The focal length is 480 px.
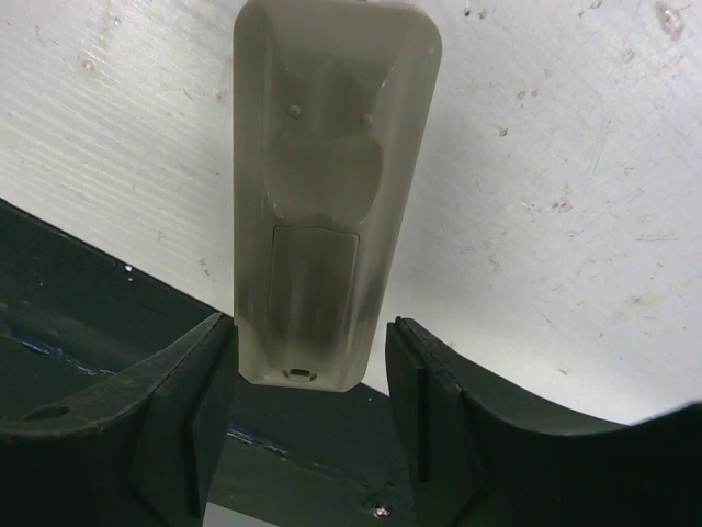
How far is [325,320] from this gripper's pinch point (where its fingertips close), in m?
0.005

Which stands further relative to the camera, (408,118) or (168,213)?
(168,213)

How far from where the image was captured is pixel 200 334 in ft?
0.385

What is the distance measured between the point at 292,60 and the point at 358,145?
25mm

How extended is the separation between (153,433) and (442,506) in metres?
0.054

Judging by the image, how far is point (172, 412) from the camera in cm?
8.4

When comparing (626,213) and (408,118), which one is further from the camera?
(626,213)

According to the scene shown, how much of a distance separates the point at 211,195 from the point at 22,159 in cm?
5.9

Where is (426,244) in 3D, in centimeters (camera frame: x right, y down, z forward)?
(2.5, -0.6, 16.3)

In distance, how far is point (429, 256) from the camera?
16.6 centimetres

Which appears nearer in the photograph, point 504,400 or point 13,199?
point 504,400

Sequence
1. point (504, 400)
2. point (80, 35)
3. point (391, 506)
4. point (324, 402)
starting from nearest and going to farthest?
point (504, 400) → point (80, 35) → point (324, 402) → point (391, 506)

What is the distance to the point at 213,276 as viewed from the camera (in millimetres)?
169

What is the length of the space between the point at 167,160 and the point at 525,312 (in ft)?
0.449

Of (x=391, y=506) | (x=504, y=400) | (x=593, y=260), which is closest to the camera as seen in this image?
(x=504, y=400)

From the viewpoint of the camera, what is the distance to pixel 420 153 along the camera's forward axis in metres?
0.143

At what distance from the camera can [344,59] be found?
10.7cm

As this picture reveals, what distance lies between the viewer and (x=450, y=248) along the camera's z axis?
0.537ft

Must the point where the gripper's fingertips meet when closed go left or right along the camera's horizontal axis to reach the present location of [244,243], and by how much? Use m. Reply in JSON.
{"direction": "left", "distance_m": 0.019}

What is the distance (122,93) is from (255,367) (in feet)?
0.319

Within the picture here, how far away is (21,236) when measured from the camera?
6.19 inches

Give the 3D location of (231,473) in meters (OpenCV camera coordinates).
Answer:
(-0.063, 0.111, 0.246)

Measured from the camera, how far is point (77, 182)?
0.145 metres

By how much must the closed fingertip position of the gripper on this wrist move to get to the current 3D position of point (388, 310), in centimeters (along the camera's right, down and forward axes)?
(2.7, -0.1, 3.2)

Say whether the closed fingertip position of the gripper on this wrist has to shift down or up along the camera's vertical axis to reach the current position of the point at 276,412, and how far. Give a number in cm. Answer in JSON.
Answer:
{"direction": "down", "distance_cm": 5.0}

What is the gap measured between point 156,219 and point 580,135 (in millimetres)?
133

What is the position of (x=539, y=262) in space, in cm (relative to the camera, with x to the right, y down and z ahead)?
(6.5, 0.0, 16.8)
